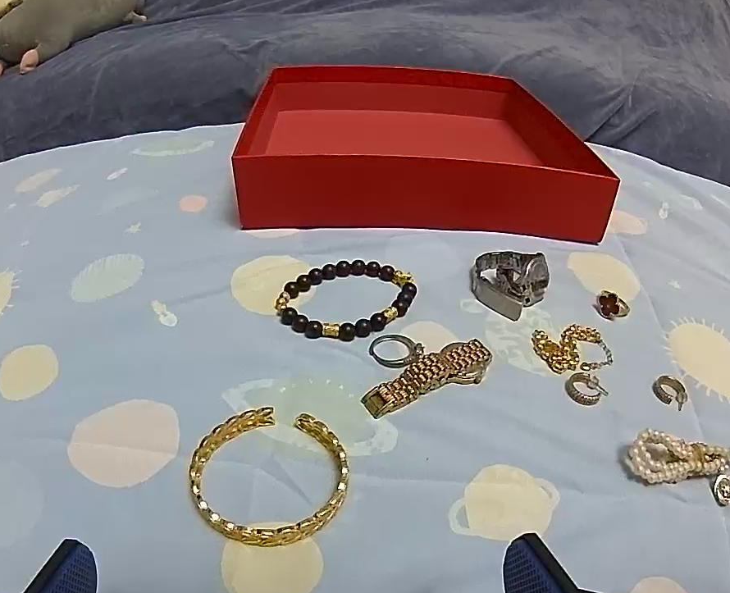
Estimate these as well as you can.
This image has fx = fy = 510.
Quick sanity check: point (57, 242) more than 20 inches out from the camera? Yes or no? No
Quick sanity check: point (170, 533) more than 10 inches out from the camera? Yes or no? No
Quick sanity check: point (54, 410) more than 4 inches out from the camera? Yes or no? Yes
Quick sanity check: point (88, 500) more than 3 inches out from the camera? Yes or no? Yes
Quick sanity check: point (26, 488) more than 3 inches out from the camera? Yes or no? Yes
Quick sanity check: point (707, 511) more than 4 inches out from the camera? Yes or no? Yes
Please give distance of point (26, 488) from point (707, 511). 11.4 inches
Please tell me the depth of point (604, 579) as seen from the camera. 5.8 inches
